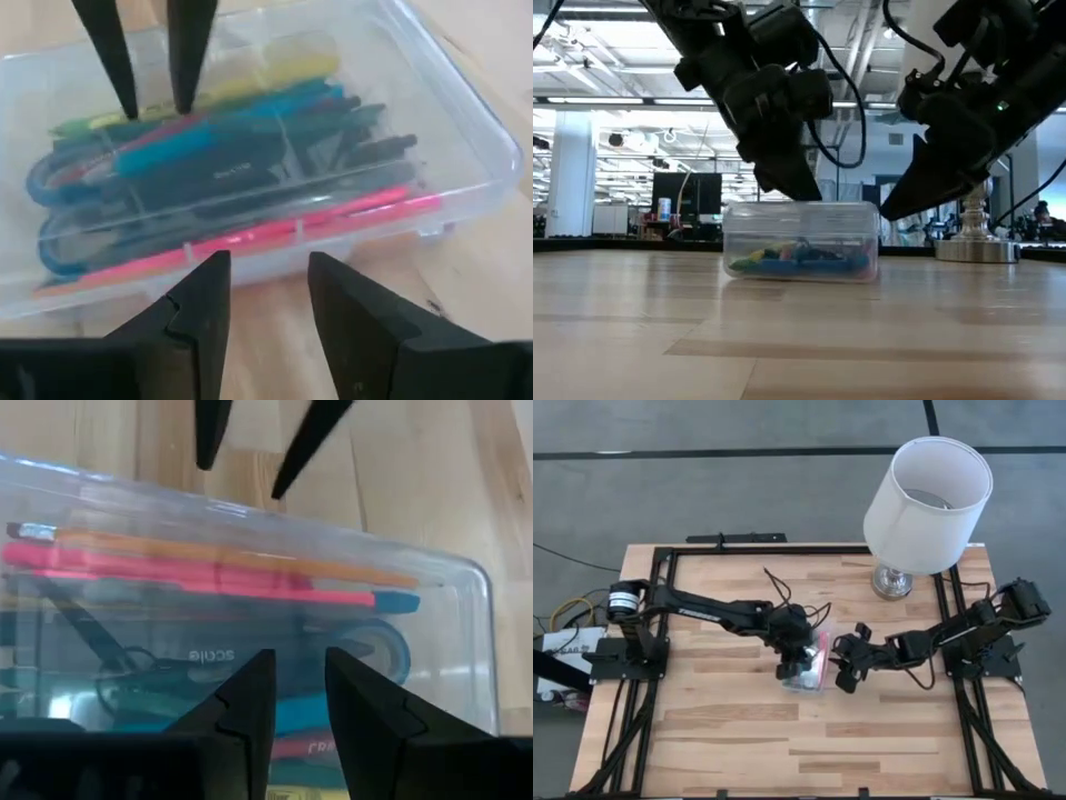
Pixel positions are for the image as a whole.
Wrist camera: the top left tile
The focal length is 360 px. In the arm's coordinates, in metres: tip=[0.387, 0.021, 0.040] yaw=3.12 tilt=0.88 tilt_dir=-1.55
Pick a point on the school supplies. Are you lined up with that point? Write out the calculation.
School supplies: at (212, 177)
Where the gripper would land if it went straight down: (268, 309)
Gap right in the image ≈ -0.024 m
Gap up in the image ≈ 0.057 m
Image right, in the arm's axes = (cos(yaw), sin(yaw)) = (cos(3.12), sin(3.12)) = (-1.000, 0.022)
Image up, in the arm's axes = (-sin(yaw), cos(yaw)) = (-0.022, -1.000)
Move = gap right × image right + gap up × image up = -0.024 × (-1.000, 0.022) + 0.057 × (-0.022, -1.000) = (0.023, -0.058) m
New position = tip + move = (0.387, 0.021) + (0.023, -0.058) = (0.410, -0.037) m
Length of the move = √(0.023² + (-0.058)²) = 0.062 m
Lined up (within 0.02 m)? 0.062 ≥ 0.02, so no
